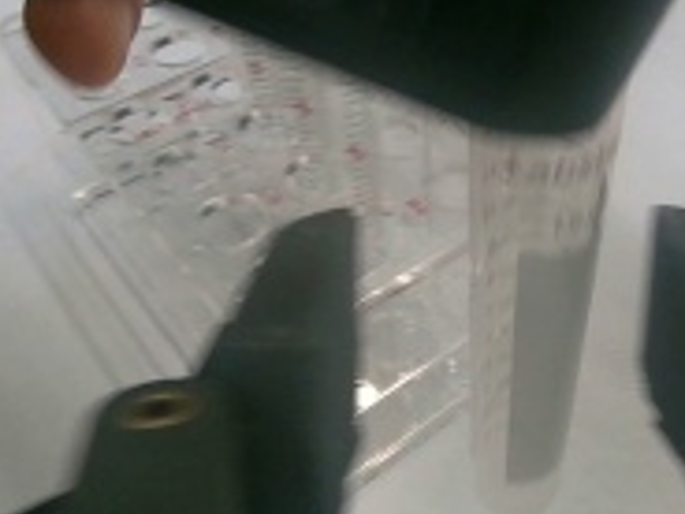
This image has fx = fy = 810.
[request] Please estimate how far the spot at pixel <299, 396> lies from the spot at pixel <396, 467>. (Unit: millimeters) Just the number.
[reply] 152
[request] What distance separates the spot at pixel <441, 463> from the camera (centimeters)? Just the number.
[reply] 22
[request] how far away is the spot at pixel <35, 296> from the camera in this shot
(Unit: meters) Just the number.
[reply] 0.28
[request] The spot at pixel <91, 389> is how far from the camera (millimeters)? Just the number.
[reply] 252
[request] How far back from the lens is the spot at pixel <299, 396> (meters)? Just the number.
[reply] 0.08
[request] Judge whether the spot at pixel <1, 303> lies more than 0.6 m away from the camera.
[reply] no
